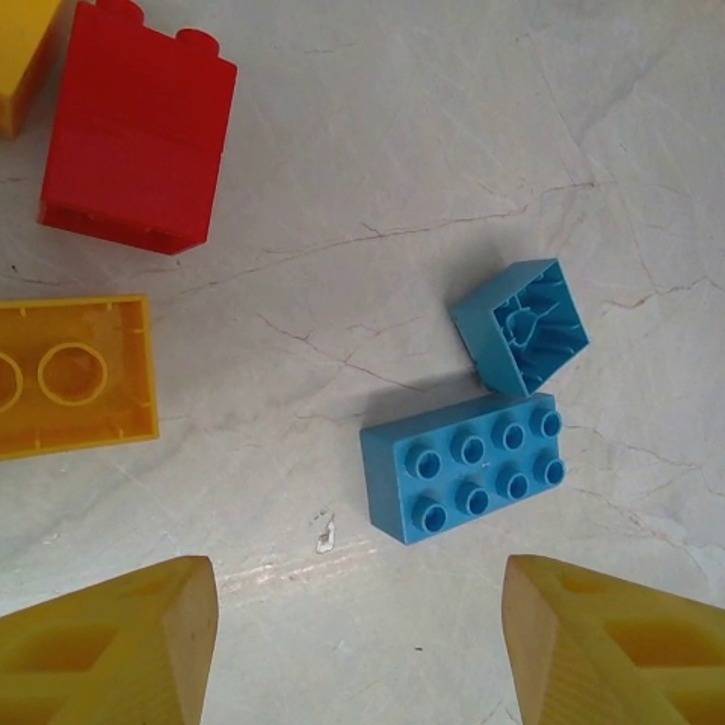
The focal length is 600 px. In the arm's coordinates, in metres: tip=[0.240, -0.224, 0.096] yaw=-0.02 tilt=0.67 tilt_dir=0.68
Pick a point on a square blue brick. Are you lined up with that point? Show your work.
Square blue brick: pixel (532, 325)
Spot straight below the gripper: (207, 485)
Offset right in the picture ≈ 0.101 m
Offset up in the picture ≈ 0.043 m
Picture right, in the arm's axes = (cos(yaw), sin(yaw)) = (cos(-0.02), sin(-0.02)) = (1.000, -0.020)
Picture up, in the arm's axes = (-sin(yaw), cos(yaw)) = (0.020, 1.000)
Move = offset right × picture right + offset up × picture up = 0.101 × (1.000, -0.020) + 0.043 × (0.020, 1.000) = (0.102, 0.041) m
Target = tip + move = (0.240, -0.224) + (0.102, 0.041) = (0.342, -0.183) m
Distance to move = √(0.102² + 0.041²) = 0.110 m
Lined up (within 0.02 m)? 0.110 ≥ 0.02, so no
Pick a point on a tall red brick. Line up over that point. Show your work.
Tall red brick: pixel (139, 129)
Spot straight below the gripper: (207, 485)
Offset right in the picture ≈ -0.024 m
Offset up in the picture ≈ 0.080 m
Picture right, in the arm's axes = (cos(yaw), sin(yaw)) = (cos(-0.02), sin(-0.02)) = (1.000, -0.020)
Picture up, in the arm's axes = (-sin(yaw), cos(yaw)) = (0.020, 1.000)
Move = offset right × picture right + offset up × picture up = -0.024 × (1.000, -0.020) + 0.080 × (0.020, 1.000) = (-0.022, 0.080) m
Target = tip + move = (0.240, -0.224) + (-0.022, 0.080) = (0.218, -0.144) m
Distance to move = √((-0.022)² + 0.080²) = 0.083 m
Lined up before moving (within 0.02 m)? 0.083 ≥ 0.02, so no
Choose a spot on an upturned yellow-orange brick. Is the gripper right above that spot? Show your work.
Upturned yellow-orange brick: pixel (15, 381)
Spot straight below the gripper: (207, 485)
Offset right in the picture ≈ -0.046 m
Offset up in the picture ≈ 0.031 m
Picture right, in the arm's axes = (cos(yaw), sin(yaw)) = (cos(-0.02), sin(-0.02)) = (1.000, -0.020)
Picture up, in the arm's axes = (-sin(yaw), cos(yaw)) = (0.020, 1.000)
Move = offset right × picture right + offset up × picture up = -0.046 × (1.000, -0.020) + 0.031 × (0.020, 1.000) = (-0.045, 0.032) m
Target = tip + move = (0.240, -0.224) + (-0.045, 0.032) = (0.195, -0.192) m
Distance to move = √((-0.045)² + 0.032²) = 0.055 m
Lined up (within 0.02 m)? 0.055 ≥ 0.02, so no
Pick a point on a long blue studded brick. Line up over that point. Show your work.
Long blue studded brick: pixel (465, 465)
Spot straight below the gripper: (207, 485)
Offset right in the picture ≈ 0.072 m
Offset up in the picture ≈ 0.000 m
Picture right, in the arm's axes = (cos(yaw), sin(yaw)) = (cos(-0.02), sin(-0.02)) = (1.000, -0.020)
Picture up, in the arm's axes = (-sin(yaw), cos(yaw)) = (0.020, 1.000)
Move = offset right × picture right + offset up × picture up = 0.072 × (1.000, -0.020) + 0.000 × (0.020, 1.000) = (0.072, -0.001) m
Target = tip + move = (0.240, -0.224) + (0.072, -0.001) = (0.312, -0.225) m
Distance to move = √(0.072² + (-0.001)²) = 0.072 m
Lined up before moving (within 0.02 m)? 0.072 ≥ 0.02, so no
